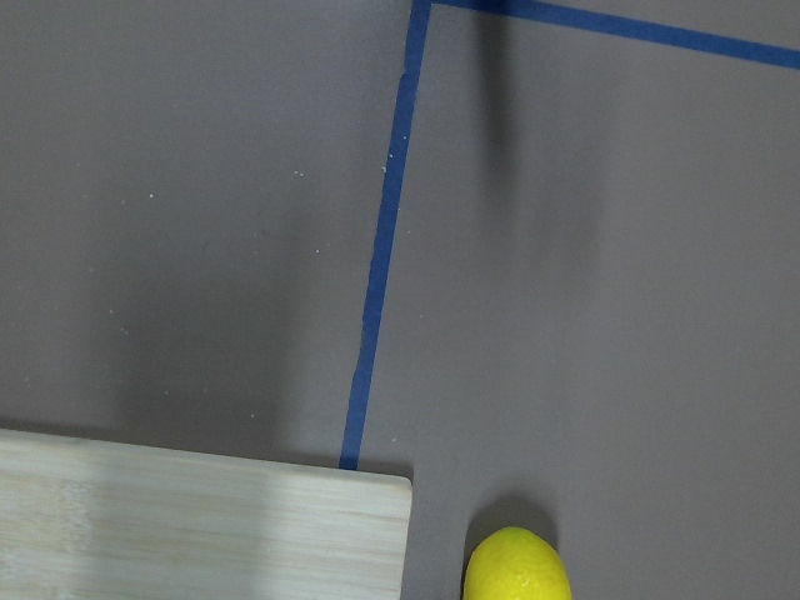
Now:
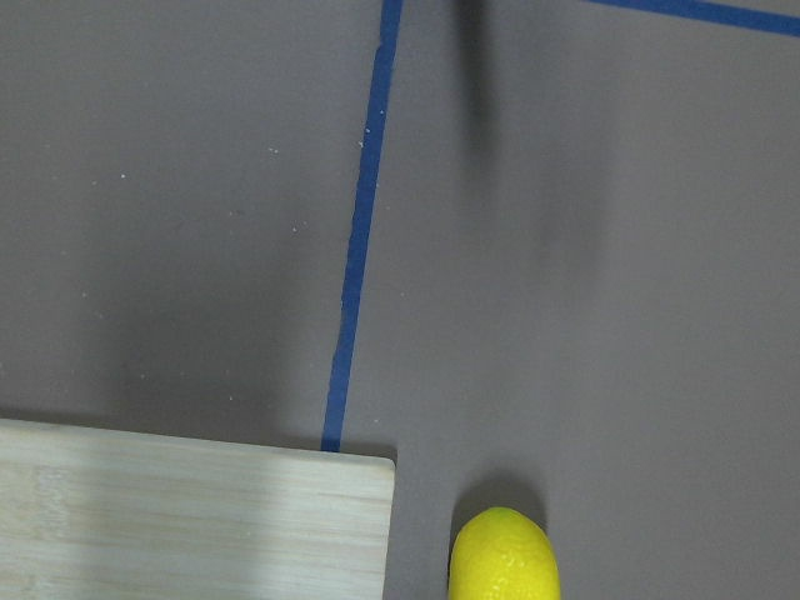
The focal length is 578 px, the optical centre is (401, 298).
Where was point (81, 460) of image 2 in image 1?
[106, 475]
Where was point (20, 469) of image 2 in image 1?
[45, 483]
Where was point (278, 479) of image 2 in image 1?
[298, 496]
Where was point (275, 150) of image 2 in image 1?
[300, 174]
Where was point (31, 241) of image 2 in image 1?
[60, 259]
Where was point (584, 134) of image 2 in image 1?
[602, 162]
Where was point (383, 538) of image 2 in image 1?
[399, 555]
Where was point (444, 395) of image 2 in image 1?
[461, 416]
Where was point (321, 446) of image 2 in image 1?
[340, 464]
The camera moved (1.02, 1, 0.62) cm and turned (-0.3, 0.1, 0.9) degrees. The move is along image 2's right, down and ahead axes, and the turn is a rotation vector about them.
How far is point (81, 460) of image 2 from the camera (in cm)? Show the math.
Same point in image 1: (106, 475)
Lens distortion: small
Corrected for the turn = (106, 475) rotated by (0.3, -0.1, -0.9) degrees = (108, 476)
Disparity in x = 108 - 81 = 27 px
Pixels from centre = 108 - 401 = -293 px
Depth = (focal length * move right - pixels from centre * move ahead) / disparity = (578 * 1.02 - (-293) * 0.62) / 27 = (589.56 - (-181.66)) / 27 = 771.22 / 27 = 28.6 cm
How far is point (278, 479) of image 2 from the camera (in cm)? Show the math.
Same point in image 1: (298, 496)
Lens distortion: small
Corrected for the turn = (298, 496) rotated by (0.3, -0.1, -0.9) degrees = (300, 494)
Disparity in x = 300 - 278 = 22 px
Pixels from centre = 300 - 401 = -101 px
Depth = (focal length * move right - pixels from centre * move ahead) / disparity = (578 * 1.02 - (-101) * 0.62) / 22 = (589.56 - (-62.62)) / 22 = 652.18 / 22 = 29.6 cm
